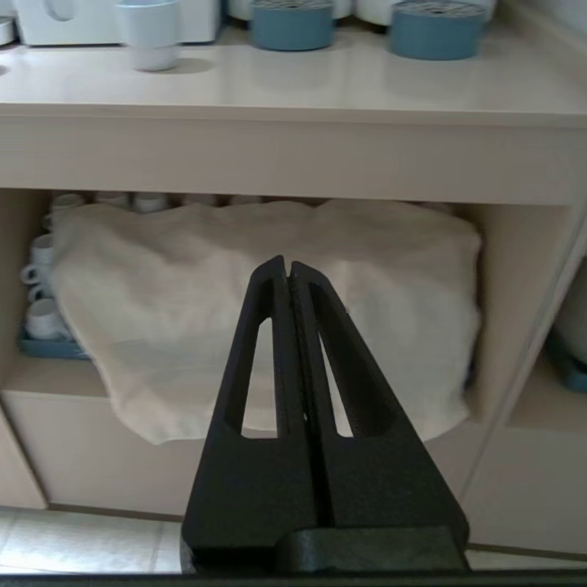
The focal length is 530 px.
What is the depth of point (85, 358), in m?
0.96
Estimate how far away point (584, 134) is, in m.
0.54
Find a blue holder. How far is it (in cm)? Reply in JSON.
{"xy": [434, 27], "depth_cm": 66.3}
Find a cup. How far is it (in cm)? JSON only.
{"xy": [160, 55], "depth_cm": 65.4}
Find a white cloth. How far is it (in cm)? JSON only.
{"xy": [152, 270], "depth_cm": 88.6}
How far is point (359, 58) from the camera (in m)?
0.69
